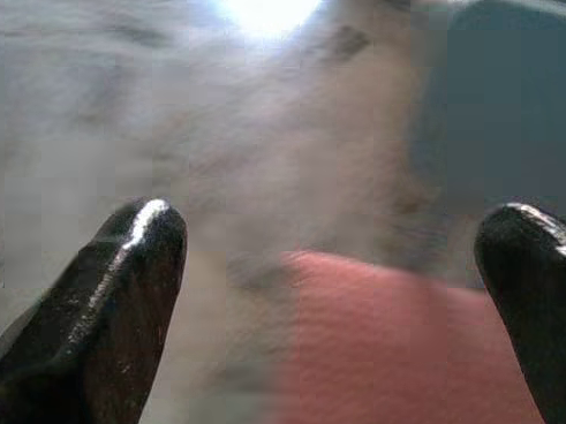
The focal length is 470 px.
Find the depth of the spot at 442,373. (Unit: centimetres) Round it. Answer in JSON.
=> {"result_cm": 42}
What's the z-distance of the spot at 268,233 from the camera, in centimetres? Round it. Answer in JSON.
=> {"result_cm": 89}
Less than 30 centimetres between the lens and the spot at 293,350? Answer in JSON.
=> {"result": false}
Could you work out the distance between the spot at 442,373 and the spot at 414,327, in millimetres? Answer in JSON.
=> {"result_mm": 48}
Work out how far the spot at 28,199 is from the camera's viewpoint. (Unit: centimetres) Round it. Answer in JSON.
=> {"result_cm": 87}
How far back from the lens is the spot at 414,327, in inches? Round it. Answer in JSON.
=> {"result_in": 18}
